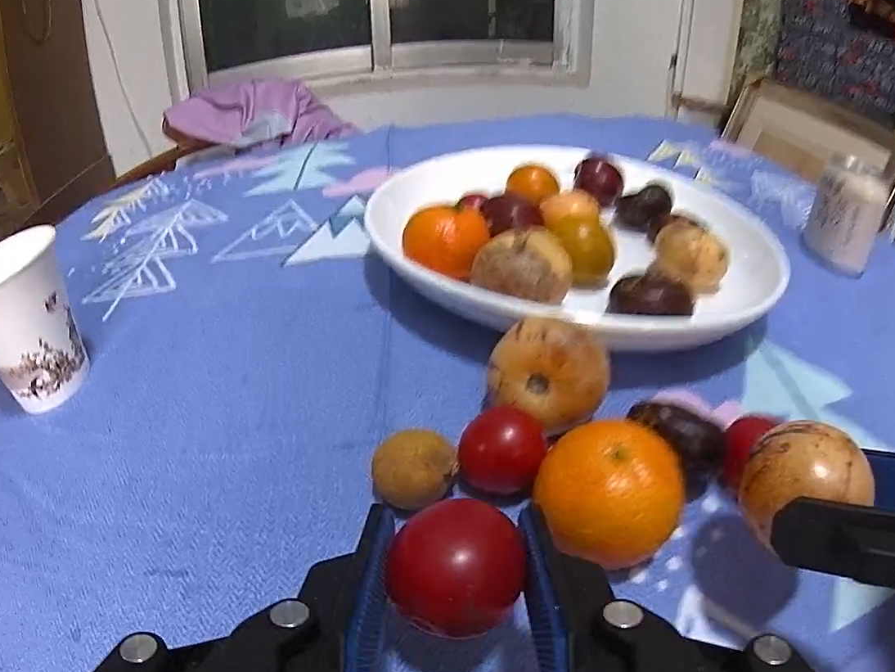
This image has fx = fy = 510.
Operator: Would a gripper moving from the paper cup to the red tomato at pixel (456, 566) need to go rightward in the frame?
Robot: yes
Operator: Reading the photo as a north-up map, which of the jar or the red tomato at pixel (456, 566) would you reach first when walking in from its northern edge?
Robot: the jar
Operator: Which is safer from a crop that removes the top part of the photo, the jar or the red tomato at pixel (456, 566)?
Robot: the red tomato
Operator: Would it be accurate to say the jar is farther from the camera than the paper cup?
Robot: yes
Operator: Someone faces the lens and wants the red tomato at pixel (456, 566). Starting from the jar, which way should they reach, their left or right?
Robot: right
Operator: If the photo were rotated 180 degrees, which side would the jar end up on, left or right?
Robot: left
